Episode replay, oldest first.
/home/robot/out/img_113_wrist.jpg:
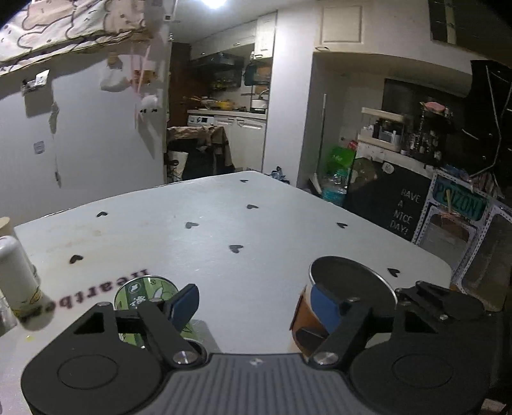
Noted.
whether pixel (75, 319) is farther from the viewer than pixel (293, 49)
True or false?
False.
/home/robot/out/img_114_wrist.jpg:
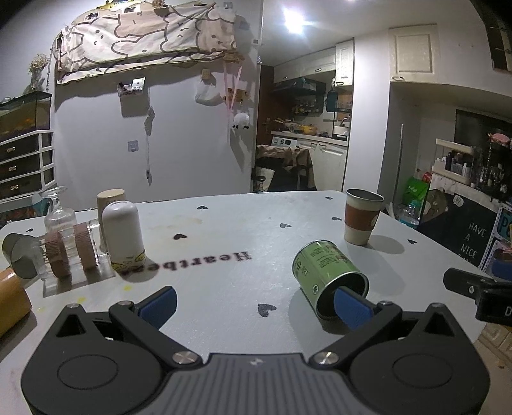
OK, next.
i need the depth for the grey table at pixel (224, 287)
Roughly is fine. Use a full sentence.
Along the camera's viewing axis, the grey table at pixel (224, 287) is 0.3 m out.
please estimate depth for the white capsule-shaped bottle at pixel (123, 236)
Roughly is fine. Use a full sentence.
Measured from the camera, the white capsule-shaped bottle at pixel (123, 236) is 0.3 m away.
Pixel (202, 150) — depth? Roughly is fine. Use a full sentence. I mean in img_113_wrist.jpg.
The camera's distance to pixel (202, 150) comes out to 1.4 m.
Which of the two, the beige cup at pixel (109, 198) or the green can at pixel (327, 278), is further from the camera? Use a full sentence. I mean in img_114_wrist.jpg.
Of the beige cup at pixel (109, 198) and the green can at pixel (327, 278), the camera is farther from the beige cup.
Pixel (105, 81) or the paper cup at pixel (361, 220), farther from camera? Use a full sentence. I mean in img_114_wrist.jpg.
Ranking pixel (105, 81) and the paper cup at pixel (361, 220) by depth, the farther comes out as pixel (105, 81).
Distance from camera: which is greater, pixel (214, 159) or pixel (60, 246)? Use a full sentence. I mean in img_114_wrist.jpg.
Comparing pixel (214, 159) with pixel (60, 246), the object at greater depth is pixel (214, 159).
